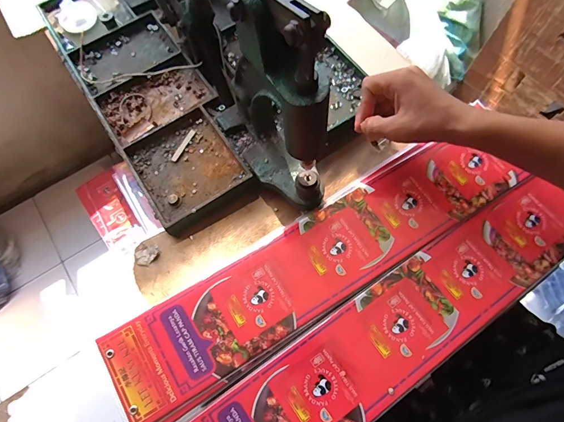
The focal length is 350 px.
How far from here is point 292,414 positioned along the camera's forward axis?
1.139ft

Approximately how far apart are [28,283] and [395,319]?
4.495ft

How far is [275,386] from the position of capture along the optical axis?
359 millimetres

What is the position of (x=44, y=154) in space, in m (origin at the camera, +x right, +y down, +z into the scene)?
(-0.881, -0.204, 1.341)

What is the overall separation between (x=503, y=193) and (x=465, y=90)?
1.147m

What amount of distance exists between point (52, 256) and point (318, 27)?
1.414 m

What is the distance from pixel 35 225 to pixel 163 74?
3.827 feet

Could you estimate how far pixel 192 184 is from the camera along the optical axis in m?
0.478

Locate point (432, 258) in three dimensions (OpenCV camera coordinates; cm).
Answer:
(18.3, 5.9, 41.3)

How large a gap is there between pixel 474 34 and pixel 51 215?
1.812 meters

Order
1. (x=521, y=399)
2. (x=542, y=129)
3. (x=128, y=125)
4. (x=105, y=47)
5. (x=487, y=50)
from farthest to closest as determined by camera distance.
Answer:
(x=487, y=50), (x=105, y=47), (x=128, y=125), (x=521, y=399), (x=542, y=129)

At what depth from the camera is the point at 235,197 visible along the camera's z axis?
48.0 centimetres

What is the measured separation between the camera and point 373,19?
1.163 metres

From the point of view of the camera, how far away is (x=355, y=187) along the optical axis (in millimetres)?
450

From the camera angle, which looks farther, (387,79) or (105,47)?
(105,47)

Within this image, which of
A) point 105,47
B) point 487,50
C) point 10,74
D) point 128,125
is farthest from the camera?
point 487,50

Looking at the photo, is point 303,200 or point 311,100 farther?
point 303,200

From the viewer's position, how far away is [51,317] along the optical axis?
1.214 meters

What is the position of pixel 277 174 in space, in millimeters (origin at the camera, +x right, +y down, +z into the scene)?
(-5, -46, 451)

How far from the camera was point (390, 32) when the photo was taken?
1174 mm

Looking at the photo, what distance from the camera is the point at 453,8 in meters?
1.369

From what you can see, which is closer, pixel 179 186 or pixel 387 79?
pixel 387 79

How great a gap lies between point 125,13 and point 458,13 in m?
1.267
